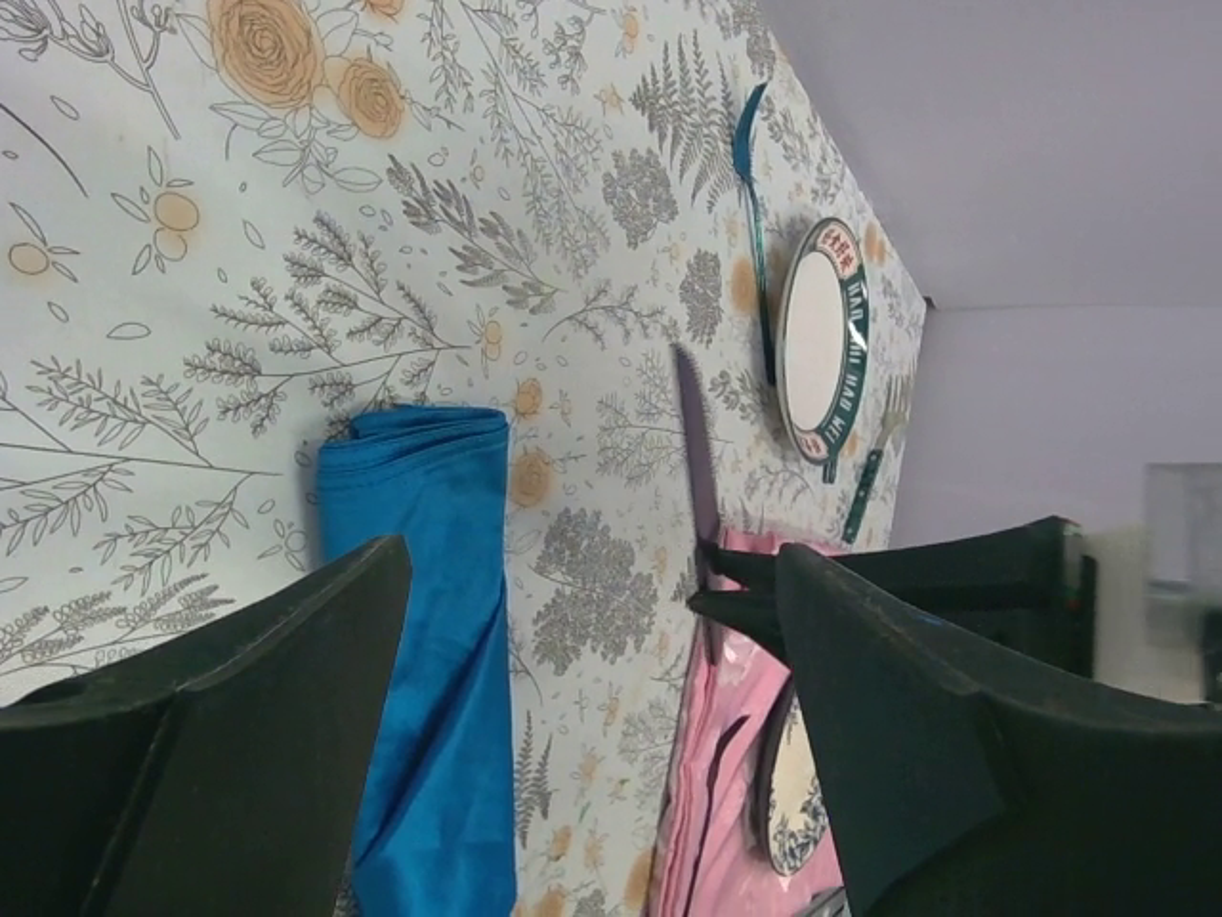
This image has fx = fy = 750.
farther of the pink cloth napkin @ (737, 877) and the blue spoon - The pink cloth napkin.
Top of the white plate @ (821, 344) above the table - 1.8 cm.
